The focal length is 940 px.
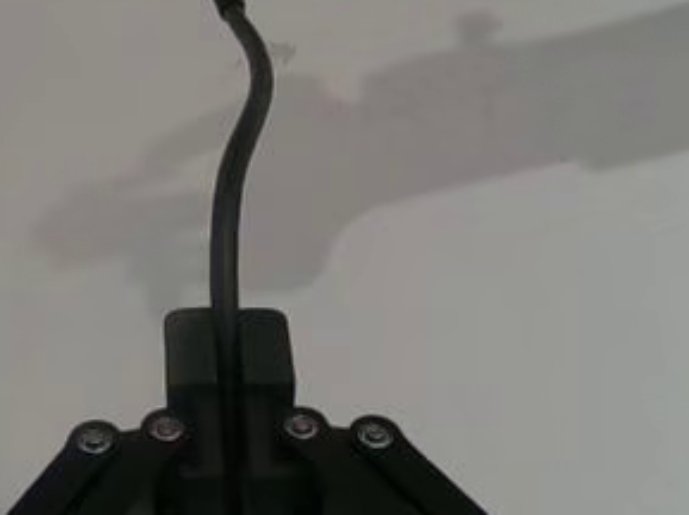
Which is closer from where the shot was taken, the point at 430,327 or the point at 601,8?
the point at 430,327

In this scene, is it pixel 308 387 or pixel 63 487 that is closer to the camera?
pixel 63 487

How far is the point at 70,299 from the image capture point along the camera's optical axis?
0.348 m

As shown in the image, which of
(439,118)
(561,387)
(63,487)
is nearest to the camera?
(63,487)

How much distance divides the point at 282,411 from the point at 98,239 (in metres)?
0.236

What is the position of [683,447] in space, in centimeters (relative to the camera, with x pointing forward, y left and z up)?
(28.8, -9.7, -5.5)

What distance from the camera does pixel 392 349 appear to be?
1.043 feet

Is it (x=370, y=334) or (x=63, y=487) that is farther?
(x=370, y=334)

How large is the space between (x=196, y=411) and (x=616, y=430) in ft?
0.585

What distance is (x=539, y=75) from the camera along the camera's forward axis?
16.30 inches

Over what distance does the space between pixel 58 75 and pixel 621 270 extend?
0.914 feet

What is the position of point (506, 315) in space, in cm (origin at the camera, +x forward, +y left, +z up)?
(32.5, -5.3, -2.0)

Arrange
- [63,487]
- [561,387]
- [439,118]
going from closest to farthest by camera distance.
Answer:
[63,487]
[561,387]
[439,118]

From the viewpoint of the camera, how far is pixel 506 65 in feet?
1.378

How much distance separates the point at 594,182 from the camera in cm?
36.6

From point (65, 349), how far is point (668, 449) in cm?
20.0

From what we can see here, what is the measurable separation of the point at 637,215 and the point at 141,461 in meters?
0.256

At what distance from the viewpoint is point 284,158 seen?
39.0 cm

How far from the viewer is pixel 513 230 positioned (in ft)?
1.155

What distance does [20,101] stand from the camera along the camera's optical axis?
44.2cm

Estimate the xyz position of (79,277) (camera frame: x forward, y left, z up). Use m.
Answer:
(0.355, 0.103, -0.008)

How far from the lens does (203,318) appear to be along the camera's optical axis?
0.163m

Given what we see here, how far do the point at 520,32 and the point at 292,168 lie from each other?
128mm
